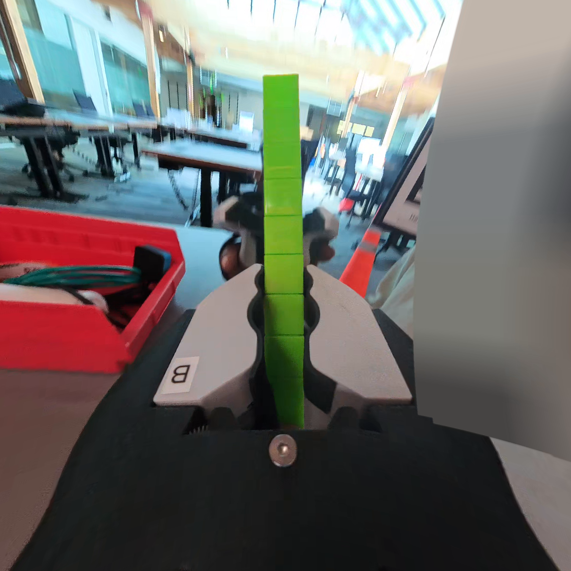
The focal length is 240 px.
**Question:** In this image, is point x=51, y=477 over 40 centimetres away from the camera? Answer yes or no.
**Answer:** no

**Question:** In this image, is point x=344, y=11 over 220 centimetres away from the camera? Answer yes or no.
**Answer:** yes

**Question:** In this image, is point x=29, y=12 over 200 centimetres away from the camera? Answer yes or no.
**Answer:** yes

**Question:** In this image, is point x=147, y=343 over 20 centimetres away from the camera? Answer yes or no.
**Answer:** yes

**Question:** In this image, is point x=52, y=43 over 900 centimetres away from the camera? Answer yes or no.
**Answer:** no

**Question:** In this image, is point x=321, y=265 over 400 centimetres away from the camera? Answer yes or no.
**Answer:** no

